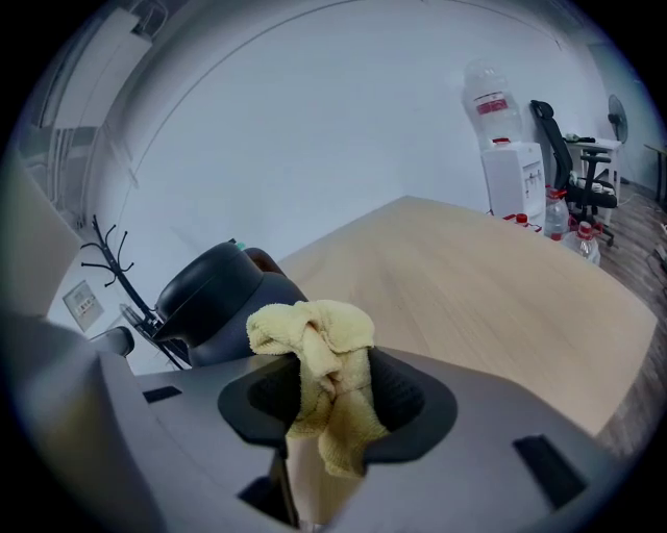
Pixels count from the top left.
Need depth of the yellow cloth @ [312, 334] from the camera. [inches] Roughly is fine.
3
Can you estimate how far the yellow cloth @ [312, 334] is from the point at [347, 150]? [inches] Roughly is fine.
39
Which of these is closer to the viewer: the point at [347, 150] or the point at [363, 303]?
point at [363, 303]
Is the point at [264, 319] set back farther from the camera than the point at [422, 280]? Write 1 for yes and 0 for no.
0
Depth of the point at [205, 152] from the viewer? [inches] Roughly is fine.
30
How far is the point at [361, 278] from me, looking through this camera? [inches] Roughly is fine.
16
